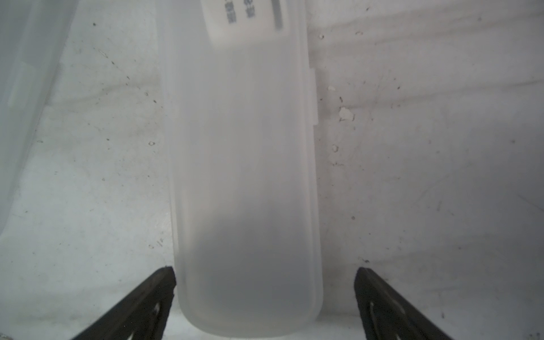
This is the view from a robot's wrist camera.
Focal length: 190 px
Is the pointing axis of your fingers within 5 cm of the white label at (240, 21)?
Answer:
no
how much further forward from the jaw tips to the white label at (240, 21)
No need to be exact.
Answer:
roughly 7 cm
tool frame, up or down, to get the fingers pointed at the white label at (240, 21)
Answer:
up
